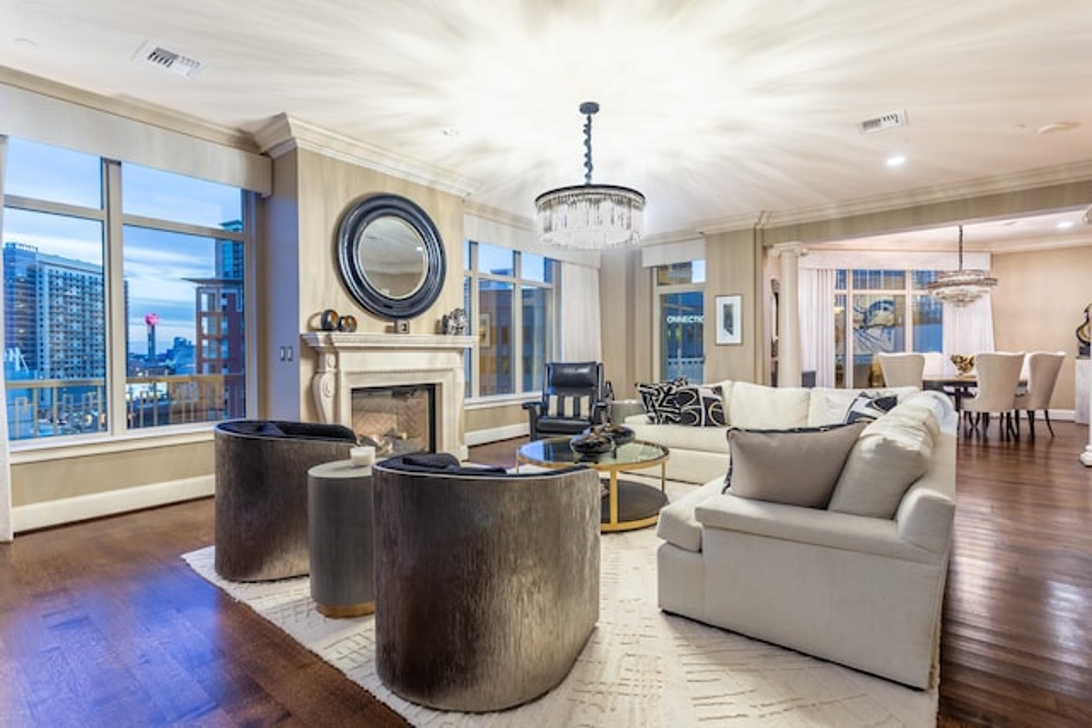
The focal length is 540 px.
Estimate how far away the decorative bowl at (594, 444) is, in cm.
366.6
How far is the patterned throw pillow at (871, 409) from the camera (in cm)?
354.5
